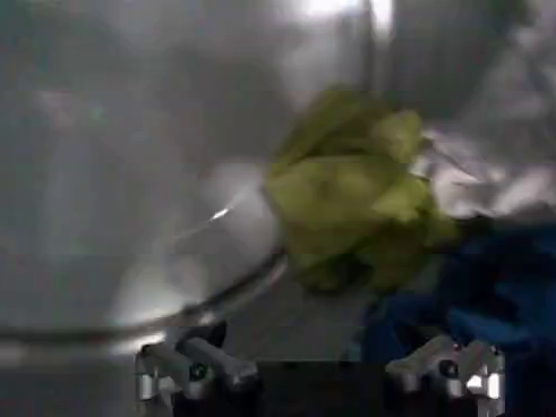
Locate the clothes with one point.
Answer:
[424,239]

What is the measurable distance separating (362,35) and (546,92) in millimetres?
221

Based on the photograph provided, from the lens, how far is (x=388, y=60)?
446 mm

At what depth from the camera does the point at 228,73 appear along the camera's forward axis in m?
0.43

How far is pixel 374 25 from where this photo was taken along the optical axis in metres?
0.44

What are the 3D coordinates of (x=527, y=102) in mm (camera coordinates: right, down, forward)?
(214, -91, 314)

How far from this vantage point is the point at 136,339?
0.43 meters

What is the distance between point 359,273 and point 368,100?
218mm

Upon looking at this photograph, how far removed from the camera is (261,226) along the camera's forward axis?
1.654 ft

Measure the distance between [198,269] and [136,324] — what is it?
9.7cm

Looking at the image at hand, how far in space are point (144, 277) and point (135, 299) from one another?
28mm

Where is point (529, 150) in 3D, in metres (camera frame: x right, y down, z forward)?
(0.221, -0.051, 0.320)

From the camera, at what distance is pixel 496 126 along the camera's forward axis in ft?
1.12

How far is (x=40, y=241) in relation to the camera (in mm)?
398

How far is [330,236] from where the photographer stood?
17.53 inches
